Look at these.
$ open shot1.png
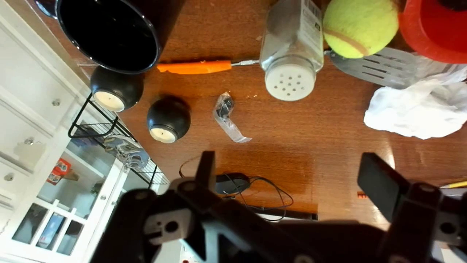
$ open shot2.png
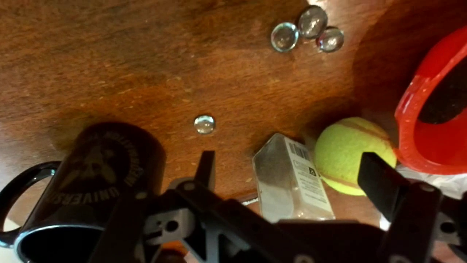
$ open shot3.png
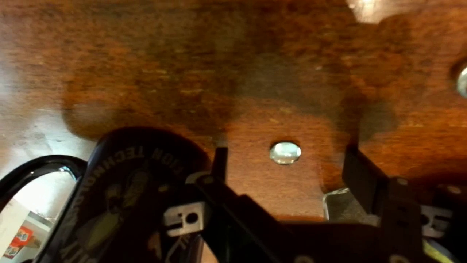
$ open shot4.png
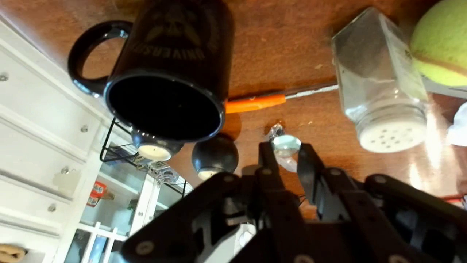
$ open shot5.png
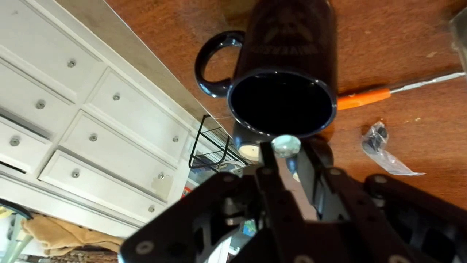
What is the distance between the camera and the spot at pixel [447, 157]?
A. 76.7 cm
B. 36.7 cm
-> B.
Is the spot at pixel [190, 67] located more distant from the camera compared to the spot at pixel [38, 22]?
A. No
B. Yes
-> A.
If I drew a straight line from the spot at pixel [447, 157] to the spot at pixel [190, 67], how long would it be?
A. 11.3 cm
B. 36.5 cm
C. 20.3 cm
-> B.
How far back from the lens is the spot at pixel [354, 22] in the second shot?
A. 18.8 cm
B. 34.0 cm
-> A.
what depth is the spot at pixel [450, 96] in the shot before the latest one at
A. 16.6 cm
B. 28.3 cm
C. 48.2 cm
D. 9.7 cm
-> B.
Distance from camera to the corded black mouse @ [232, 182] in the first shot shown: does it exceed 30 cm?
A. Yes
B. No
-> A.
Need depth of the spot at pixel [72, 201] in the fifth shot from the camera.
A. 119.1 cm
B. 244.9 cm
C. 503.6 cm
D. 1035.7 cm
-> A.
